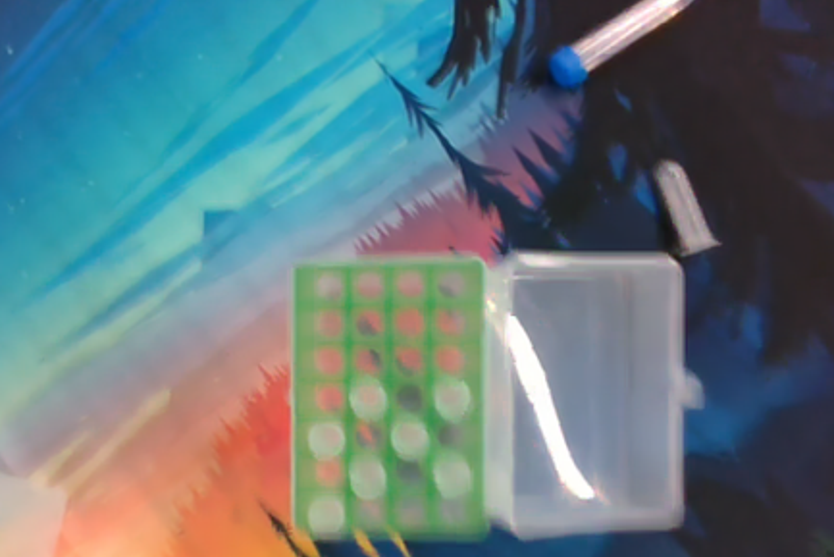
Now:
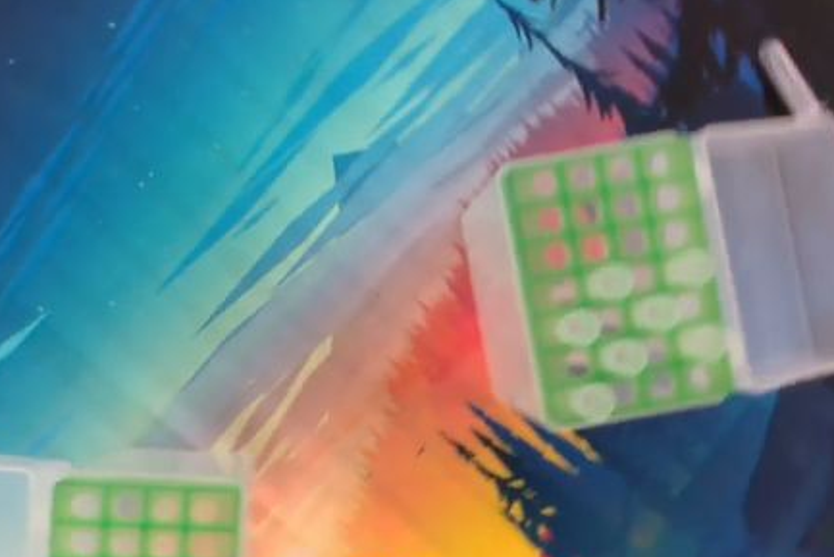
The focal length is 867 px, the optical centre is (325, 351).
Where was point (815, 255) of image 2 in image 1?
[642, 400]
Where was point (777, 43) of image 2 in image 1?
[675, 167]
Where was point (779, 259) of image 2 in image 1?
[613, 396]
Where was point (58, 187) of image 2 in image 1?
out of view
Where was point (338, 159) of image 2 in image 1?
[209, 214]
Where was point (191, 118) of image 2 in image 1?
[71, 150]
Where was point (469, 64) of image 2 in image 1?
[354, 141]
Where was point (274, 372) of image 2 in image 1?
[107, 415]
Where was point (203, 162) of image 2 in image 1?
[75, 195]
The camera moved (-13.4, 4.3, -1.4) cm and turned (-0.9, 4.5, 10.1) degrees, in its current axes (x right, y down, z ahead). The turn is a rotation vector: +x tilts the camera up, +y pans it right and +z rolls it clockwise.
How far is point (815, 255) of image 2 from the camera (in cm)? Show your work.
In image 1: (642, 400)
Lens distortion: small
With the camera's turn undone = (642, 400) rotated by (0.9, -4.5, -10.1) degrees = (569, 336)
Parallax in x = 569 - 815 = -246 px
Pixels from centre = 569 - 325 = 244 px
Depth = (focal length * move right - pixels from centre * move ahead) / parallax = (867 * (-13.4) - 244 * (-1.4)) / (-246) = (-11617.8 - (-341.6)) / (-246) = -11276.2 / (-246) = 45.8 cm
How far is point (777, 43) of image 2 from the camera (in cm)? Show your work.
In image 1: (675, 167)
Lens distortion: small
With the camera's turn undone = (675, 167) rotated by (0.9, -4.5, -10.1) degrees = (562, 106)
Parallax in x = 562 - 777 = -215 px
Pixels from centre = 562 - 325 = 237 px
Depth = (focal length * move right - pixels from centre * move ahead) / parallax = (867 * (-13.4) - 237 * (-1.4)) / (-215) = (-11617.8 - (-331.8)) / (-215) = -11286 / (-215) = 52.5 cm
